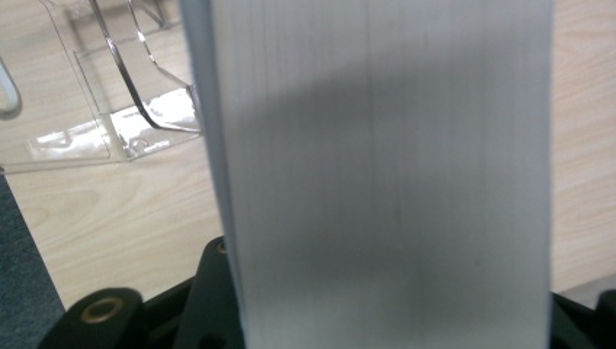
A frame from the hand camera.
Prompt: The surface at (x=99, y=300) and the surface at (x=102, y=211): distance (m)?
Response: 0.270

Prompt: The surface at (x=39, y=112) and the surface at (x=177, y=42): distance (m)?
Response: 0.137

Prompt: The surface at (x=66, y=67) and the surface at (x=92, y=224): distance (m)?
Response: 0.143

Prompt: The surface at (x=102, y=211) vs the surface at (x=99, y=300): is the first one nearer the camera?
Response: no

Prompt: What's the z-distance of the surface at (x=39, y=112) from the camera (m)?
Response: 0.278

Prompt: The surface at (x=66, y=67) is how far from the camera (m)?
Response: 0.276

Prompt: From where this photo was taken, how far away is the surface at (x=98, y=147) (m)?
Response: 0.286

